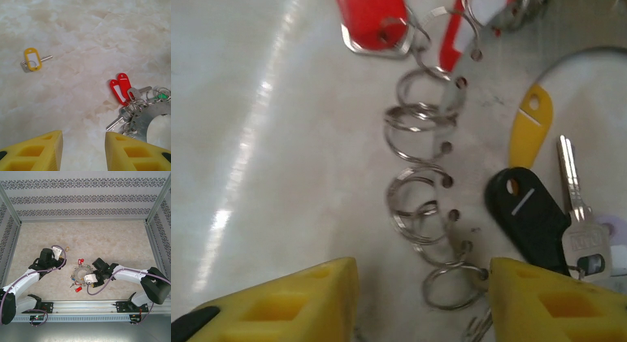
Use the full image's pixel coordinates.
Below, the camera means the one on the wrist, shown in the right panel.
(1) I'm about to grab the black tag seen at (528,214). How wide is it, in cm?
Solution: 2.1 centimeters
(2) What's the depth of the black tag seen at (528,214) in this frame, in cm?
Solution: 11.1 centimeters
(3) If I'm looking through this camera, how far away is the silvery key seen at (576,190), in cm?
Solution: 12.1 centimeters
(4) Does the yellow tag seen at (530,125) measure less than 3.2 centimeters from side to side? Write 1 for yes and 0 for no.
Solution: 1
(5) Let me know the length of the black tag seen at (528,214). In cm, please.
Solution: 4.0 centimeters
